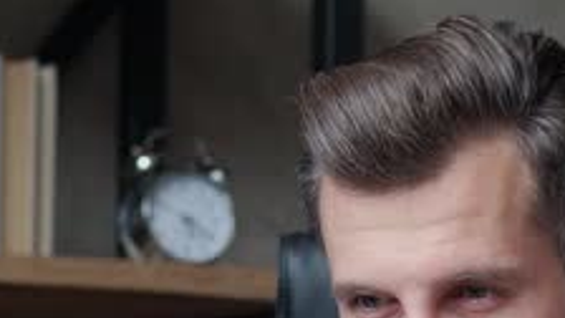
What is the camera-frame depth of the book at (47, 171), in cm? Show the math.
Edges: (48, 64), (46, 255)
Real size across the view: about 20.2 cm
Size in pixels = sqrt((48 - 46)^2 + (255 - 64)^2) = 191 px
Focal length: about 2190 px
Distance = focal length * real size / size in pixels = 2190 * 20.2 / 191 = 231.6 cm
